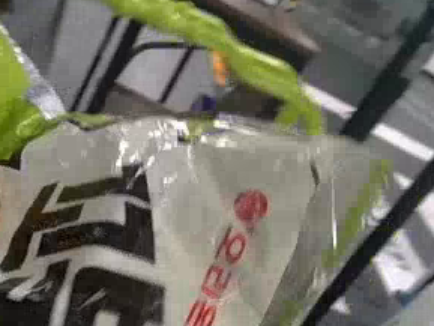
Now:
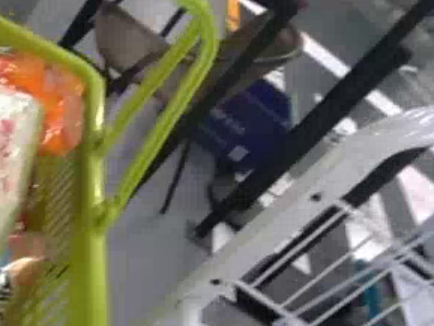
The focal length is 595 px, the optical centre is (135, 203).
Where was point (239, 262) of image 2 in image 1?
out of view
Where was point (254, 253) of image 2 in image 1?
out of view
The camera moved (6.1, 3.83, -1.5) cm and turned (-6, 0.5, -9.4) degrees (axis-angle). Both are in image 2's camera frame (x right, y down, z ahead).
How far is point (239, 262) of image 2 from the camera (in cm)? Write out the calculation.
Match in image 1: out of view, so can't triangulate
Depth by eye ≈ 31.6 cm
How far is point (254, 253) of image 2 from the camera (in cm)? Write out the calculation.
Match in image 1: out of view, so can't triangulate
Depth by eye ≈ 31.1 cm
